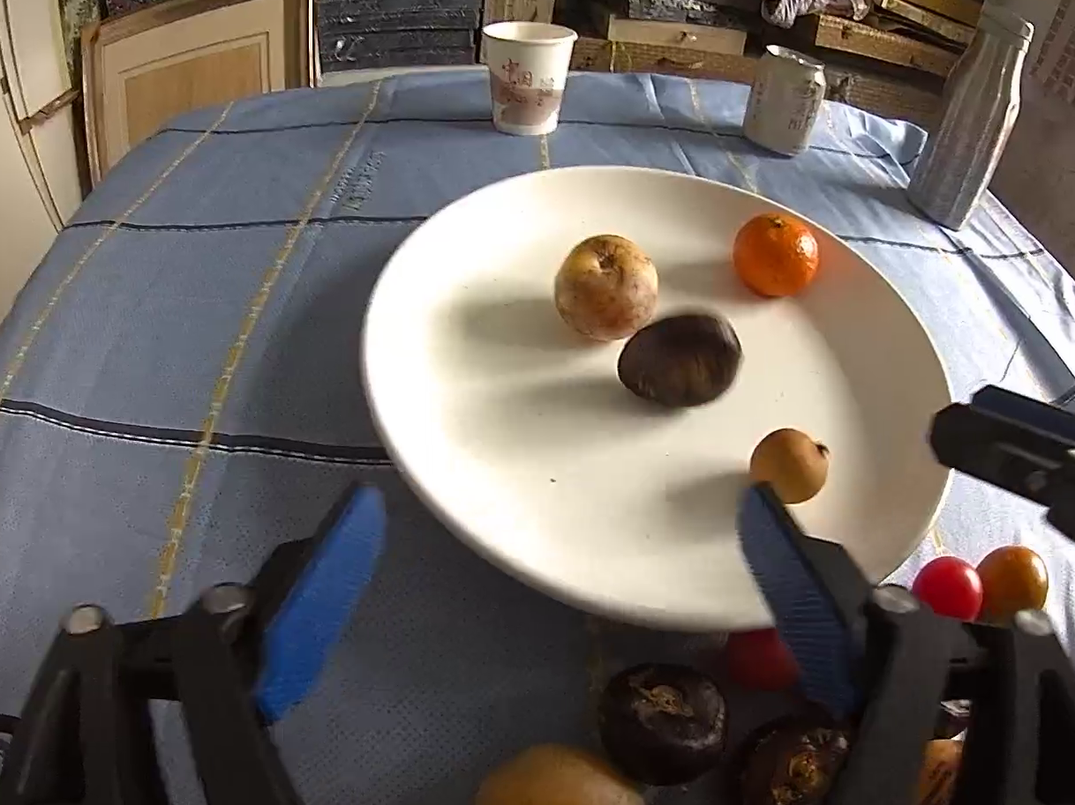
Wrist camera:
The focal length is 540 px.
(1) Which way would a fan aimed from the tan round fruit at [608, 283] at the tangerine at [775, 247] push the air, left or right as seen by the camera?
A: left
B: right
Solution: B
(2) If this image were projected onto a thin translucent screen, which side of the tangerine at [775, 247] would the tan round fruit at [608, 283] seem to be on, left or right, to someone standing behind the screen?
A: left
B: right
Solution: B
